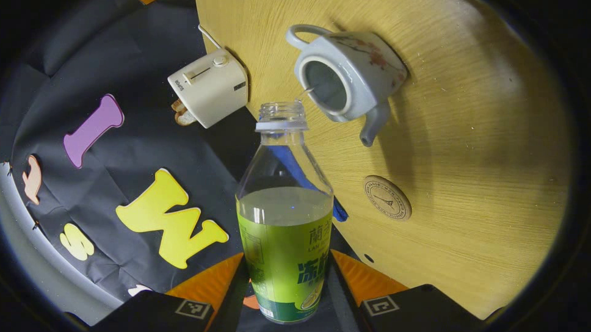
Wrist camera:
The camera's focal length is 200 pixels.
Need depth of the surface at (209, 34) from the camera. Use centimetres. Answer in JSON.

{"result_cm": 36.3}

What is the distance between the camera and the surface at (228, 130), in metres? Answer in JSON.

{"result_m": 0.583}

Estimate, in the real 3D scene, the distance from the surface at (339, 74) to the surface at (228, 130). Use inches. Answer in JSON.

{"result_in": 21.4}

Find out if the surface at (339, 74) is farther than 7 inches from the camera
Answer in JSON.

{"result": false}

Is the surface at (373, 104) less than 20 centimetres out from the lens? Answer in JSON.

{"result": true}

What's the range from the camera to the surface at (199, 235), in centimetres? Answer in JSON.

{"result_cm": 56.9}

